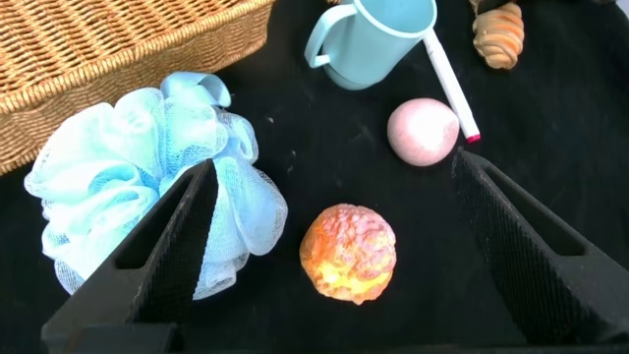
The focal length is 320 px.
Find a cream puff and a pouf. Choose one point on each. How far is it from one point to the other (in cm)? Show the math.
Cream puff: at (349, 252), depth ≈ 22.5 cm
Pouf: at (128, 187), depth ≈ 14.7 cm
Offset in the image plane ≈ 12.3 cm
Depth offset = 22.5 - 14.7 = 7.8 cm
Distance = sqrt(offset in the image plane^2 + depth offset^2) = sqrt(12.3^2 + 7.8^2) = 14.6 cm
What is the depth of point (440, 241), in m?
0.306
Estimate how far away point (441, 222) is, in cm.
31.3
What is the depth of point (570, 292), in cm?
6.7
